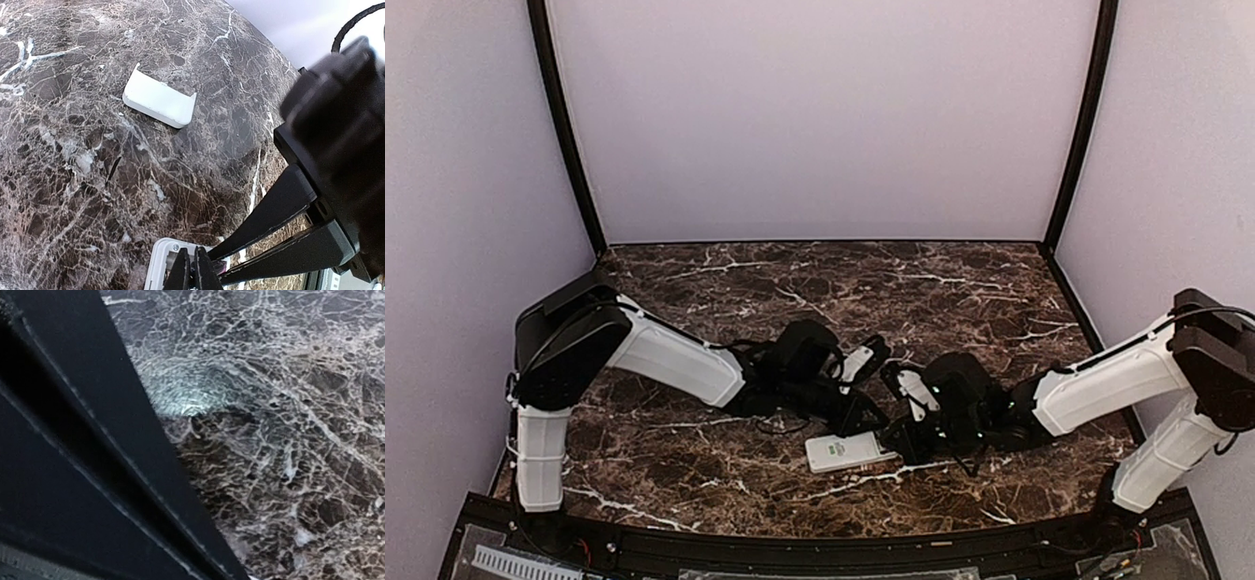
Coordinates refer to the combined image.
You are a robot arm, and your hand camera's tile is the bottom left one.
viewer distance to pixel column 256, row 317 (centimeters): 13.6
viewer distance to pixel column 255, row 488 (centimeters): 11.6
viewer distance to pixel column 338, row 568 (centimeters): 9.9
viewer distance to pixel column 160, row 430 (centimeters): 6.1
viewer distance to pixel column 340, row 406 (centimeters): 11.5
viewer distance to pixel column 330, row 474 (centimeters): 10.9
